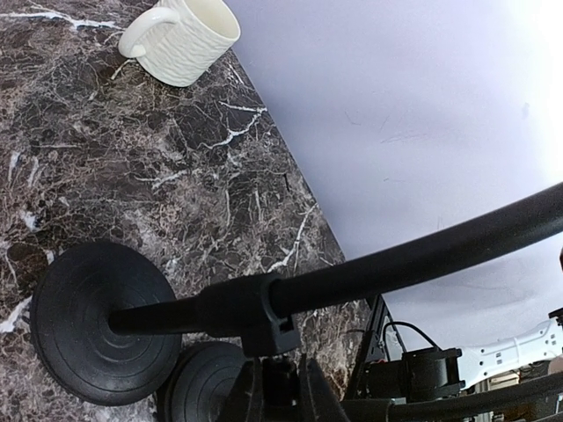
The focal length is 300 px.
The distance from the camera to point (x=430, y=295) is 55.4 cm.
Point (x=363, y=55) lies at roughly 44.2 cm from the camera.
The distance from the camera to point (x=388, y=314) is 60.3 cm.
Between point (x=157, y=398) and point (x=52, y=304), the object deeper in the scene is point (x=157, y=398).
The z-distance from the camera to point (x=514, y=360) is 29.6 cm.
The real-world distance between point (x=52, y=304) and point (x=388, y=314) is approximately 62.4 cm.
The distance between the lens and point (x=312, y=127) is 52.8 cm.
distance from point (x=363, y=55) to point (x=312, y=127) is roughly 16.0 cm
